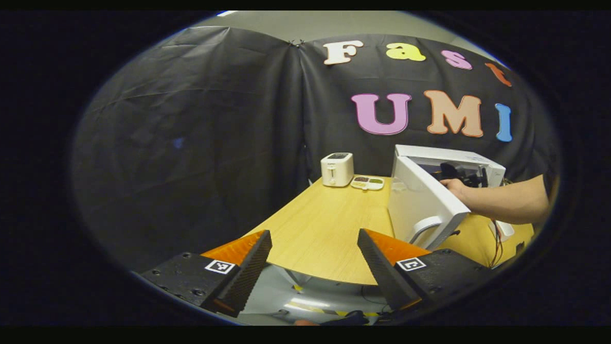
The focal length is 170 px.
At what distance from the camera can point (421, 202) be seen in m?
0.251

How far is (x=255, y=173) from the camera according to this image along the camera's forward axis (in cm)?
76.4

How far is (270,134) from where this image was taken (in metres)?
0.787

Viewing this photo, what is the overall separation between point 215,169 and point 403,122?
0.888m

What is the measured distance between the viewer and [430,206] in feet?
0.691

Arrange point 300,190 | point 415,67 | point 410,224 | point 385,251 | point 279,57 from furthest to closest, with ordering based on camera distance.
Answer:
point 300,190 → point 279,57 → point 415,67 → point 410,224 → point 385,251

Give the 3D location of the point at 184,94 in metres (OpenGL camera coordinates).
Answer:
(-0.469, 0.332, -0.432)

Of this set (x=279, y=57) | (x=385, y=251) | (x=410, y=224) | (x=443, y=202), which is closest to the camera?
(x=385, y=251)

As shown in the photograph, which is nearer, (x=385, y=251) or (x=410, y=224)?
(x=385, y=251)

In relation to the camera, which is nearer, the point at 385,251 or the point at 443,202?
the point at 385,251

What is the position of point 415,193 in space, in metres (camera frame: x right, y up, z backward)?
(0.235, -0.054, -0.294)

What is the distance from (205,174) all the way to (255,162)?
255 mm

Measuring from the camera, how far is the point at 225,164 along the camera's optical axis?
641 millimetres

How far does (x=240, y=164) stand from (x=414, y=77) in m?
0.957

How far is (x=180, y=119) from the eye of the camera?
45.3cm

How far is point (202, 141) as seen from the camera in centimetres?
54.4

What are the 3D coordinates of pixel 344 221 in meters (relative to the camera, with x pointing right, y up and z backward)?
(0.127, -0.183, -0.504)

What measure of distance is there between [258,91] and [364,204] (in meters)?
0.746

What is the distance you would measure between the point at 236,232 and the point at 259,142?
0.517 metres

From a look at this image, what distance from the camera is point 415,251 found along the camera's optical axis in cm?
8.3

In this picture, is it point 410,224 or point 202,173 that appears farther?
point 202,173

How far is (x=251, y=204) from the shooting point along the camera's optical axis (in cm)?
76.8

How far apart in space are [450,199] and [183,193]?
0.764 metres
